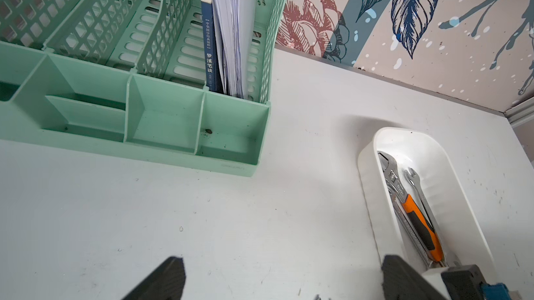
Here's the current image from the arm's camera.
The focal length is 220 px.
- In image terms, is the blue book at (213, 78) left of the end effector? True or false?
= true
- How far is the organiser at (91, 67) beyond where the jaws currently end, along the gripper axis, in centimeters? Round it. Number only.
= 19
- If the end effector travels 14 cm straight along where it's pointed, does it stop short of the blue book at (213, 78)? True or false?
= true
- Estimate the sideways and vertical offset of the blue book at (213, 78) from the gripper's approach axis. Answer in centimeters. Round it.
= left by 9, up by 3
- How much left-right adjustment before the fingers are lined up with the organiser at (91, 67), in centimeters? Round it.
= left by 22
